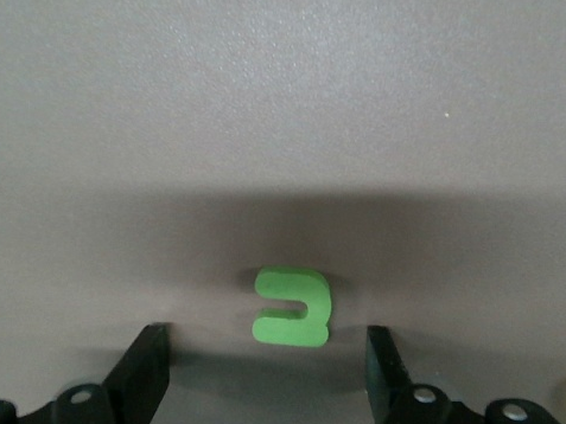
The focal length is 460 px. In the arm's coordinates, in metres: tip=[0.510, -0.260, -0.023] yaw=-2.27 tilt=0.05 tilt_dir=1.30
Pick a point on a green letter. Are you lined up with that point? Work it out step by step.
Green letter: at (317, 307)
Spot straight below the gripper: (265, 344)
Offset right in the image ≈ 0.019 m
Offset up in the image ≈ 0.021 m
Image right, in the arm's axes = (cos(yaw), sin(yaw)) = (cos(-2.27), sin(-2.27)) = (-0.644, -0.765)
Image up, in the arm's axes = (-sin(yaw), cos(yaw)) = (0.765, -0.644)
Move = offset right × image right + offset up × image up = 0.019 × (-0.644, -0.765) + 0.021 × (0.765, -0.644) = (0.004, -0.028) m
Goal = tip + move = (0.510, -0.260) + (0.004, -0.028) = (0.514, -0.288) m
Distance to move = √(0.004² + (-0.028)²) = 0.028 m
Lined up (within 0.02 m)? 0.028 ≥ 0.02, so no
